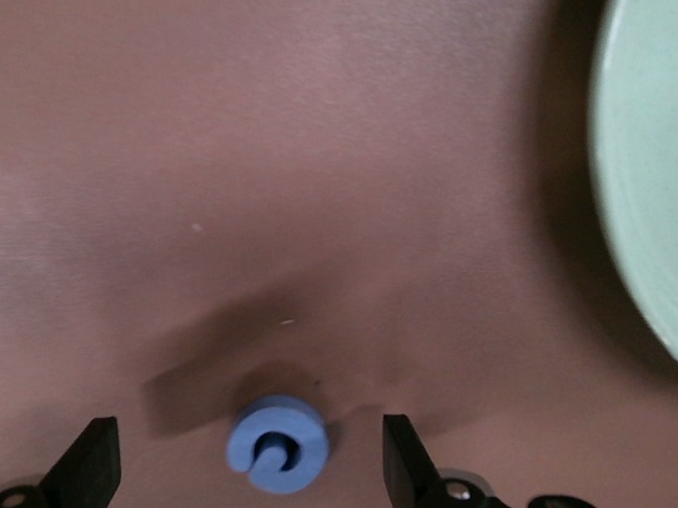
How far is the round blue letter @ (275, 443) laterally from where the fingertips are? right: 0.8 centimetres
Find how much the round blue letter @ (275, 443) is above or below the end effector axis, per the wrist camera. down: 0.1 centimetres
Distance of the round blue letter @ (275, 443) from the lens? 15.5 centimetres
